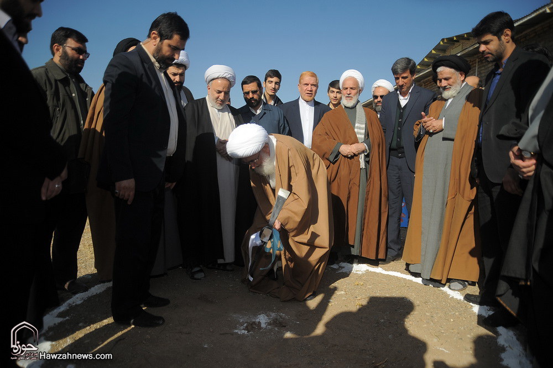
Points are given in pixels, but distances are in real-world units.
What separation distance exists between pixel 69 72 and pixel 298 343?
3.12 m

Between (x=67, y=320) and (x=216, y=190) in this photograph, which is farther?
(x=216, y=190)

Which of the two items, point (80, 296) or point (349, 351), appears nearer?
point (349, 351)

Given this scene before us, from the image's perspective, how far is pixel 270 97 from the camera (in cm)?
594

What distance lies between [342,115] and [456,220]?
1800mm

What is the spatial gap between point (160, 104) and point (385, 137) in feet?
9.70

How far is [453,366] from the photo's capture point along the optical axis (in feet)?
7.87

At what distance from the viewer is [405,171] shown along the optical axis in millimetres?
4535

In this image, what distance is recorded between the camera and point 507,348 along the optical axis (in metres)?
2.61

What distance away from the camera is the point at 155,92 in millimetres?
2824

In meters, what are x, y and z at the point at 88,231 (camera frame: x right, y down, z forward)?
(-3.45, 0.87, 7.00)

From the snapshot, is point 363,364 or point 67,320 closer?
point 363,364

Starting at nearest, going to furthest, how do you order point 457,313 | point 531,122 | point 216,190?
1. point 531,122
2. point 457,313
3. point 216,190

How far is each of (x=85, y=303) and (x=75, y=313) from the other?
0.20m

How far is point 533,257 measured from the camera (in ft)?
6.19

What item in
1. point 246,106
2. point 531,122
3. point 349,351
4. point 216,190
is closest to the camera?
point 531,122

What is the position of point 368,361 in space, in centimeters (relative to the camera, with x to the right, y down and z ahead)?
(60, 115, 247)

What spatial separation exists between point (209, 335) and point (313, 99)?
387 cm

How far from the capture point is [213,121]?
4195 millimetres

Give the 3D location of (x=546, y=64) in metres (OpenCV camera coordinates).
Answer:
(2.02, -0.89, 2.84)

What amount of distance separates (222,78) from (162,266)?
209 cm

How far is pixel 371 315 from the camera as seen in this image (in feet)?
10.3

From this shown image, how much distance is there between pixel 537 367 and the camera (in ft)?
6.24
